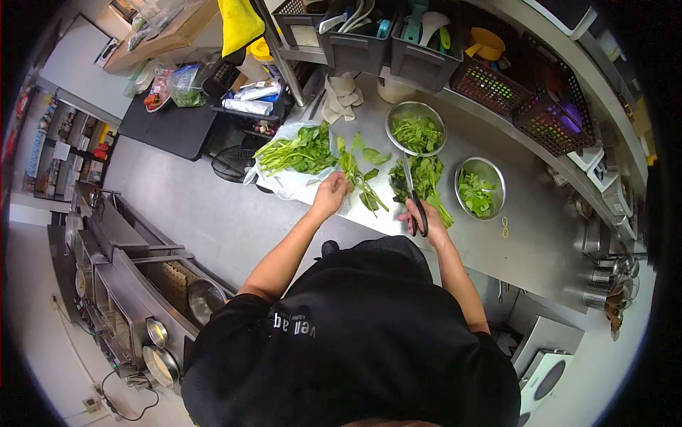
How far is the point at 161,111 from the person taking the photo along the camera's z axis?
0.870 metres

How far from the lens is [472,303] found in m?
0.357

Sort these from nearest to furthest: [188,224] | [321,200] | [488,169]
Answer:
[321,200] → [488,169] → [188,224]

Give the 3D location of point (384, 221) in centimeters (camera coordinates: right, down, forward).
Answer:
(16.0, 1.5, 63.0)

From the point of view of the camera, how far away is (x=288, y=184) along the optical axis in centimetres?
64.4

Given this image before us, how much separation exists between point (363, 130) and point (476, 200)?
0.421 metres

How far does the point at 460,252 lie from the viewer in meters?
0.606

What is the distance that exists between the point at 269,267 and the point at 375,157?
1.067 ft

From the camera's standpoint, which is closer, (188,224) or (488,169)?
(488,169)

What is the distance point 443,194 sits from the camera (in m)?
0.623

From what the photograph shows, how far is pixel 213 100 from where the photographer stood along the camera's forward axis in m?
0.738

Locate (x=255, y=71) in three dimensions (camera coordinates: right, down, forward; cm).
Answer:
(-32.9, -64.0, 76.2)

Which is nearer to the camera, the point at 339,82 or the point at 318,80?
the point at 339,82

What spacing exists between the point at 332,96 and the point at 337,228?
0.931 meters

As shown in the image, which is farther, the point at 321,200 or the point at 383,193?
the point at 383,193

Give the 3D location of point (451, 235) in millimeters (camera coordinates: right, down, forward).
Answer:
(368, 57, 590)

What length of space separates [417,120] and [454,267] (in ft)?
1.547

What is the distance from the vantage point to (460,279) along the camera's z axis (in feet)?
1.257

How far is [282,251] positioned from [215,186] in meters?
1.547

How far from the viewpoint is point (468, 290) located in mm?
370

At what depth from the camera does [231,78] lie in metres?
0.766

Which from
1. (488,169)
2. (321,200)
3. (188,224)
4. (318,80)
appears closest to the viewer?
(321,200)

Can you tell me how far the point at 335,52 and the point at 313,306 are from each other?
431mm
